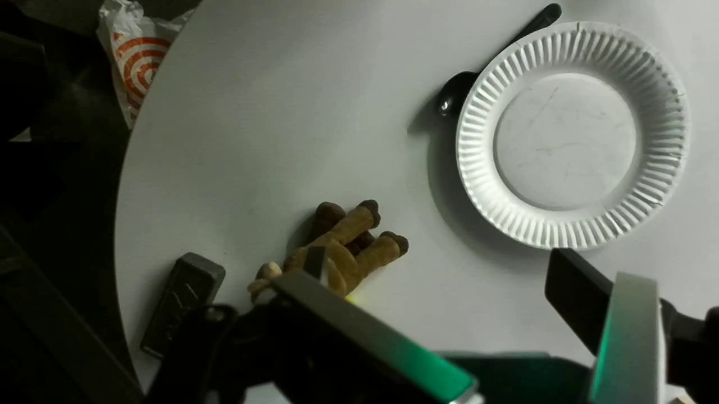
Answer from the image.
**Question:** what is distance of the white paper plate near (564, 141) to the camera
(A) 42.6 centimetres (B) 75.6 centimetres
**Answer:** (A)

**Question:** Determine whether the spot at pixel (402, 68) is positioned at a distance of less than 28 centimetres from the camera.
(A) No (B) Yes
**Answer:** (A)

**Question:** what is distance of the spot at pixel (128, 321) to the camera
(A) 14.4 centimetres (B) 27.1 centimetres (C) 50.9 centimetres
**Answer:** (C)

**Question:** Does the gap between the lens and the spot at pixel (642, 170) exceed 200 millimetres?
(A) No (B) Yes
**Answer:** (B)

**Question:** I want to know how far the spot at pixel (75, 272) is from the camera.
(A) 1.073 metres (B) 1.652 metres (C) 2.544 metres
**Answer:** (B)

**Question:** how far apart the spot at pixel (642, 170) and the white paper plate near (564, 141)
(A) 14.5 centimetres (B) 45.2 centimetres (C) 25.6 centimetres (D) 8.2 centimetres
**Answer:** (D)

